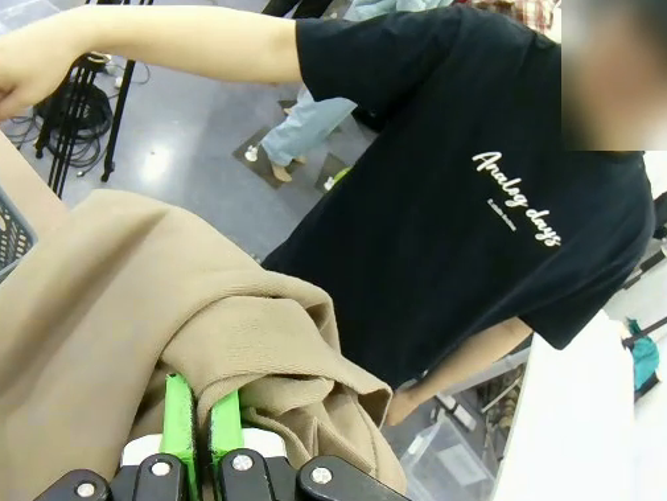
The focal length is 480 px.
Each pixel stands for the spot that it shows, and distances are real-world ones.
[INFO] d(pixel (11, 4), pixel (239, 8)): 169cm
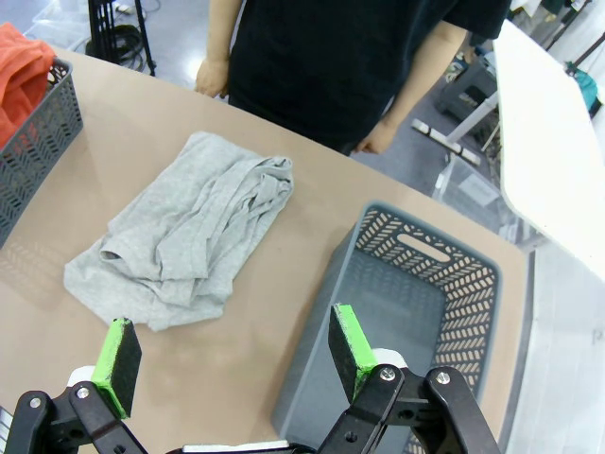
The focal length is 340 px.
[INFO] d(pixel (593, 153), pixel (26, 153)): 164cm
